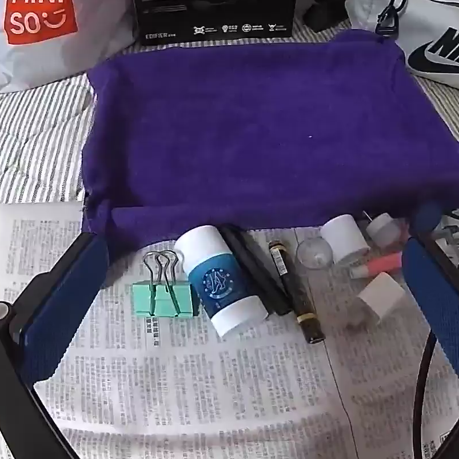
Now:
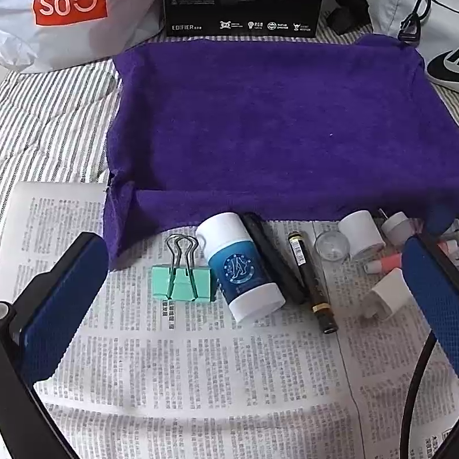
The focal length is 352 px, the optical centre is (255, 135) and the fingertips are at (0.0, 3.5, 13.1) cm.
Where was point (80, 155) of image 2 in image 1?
[58, 174]
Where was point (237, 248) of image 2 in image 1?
[216, 262]
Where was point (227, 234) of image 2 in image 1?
[205, 247]
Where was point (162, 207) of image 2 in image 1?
[140, 223]
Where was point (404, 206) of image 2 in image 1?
[390, 206]
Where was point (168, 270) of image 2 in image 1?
[148, 288]
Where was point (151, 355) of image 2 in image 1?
[138, 372]
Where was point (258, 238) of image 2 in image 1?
[237, 250]
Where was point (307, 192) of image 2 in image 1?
[290, 198]
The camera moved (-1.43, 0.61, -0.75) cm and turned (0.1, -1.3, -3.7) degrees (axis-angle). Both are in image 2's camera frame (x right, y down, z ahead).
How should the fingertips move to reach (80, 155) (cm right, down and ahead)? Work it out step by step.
In image 1: (58, 174)
Lens distortion: too large to triangulate
Estimated depth: about 31.2 cm
Right of the camera: about -17.1 cm
Down from the camera: about 2.0 cm
From the fingertips = (right, down, depth) - fingertips = (-17.1, 2.0, 31.2) - (0.0, 3.5, 13.1) = (-17.1, -1.5, 18.1) cm
Is that point where the fingertips would close? no
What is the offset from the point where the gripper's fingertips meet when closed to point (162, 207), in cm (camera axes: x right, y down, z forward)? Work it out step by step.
In image 1: (140, 223)
Lens distortion: too large to triangulate
Estimated depth: about 24.9 cm
Right of the camera: about -6.9 cm
Down from the camera: about 5.3 cm
From the fingertips = (right, down, depth) - fingertips = (-6.9, 5.3, 24.9) - (0.0, 3.5, 13.1) = (-6.9, 1.8, 11.8) cm
Is that point where the fingertips would close? no
